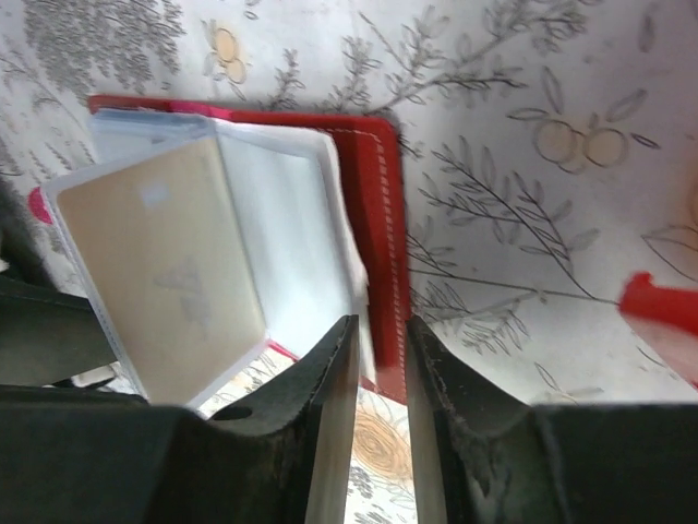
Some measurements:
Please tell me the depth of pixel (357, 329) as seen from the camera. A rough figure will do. I'd say 15 cm.
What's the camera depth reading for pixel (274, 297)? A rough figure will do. Roughly 18 cm from the viewpoint.
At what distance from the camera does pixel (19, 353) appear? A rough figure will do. It's about 16 cm away.
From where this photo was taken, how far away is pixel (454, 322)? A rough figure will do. 14 cm.
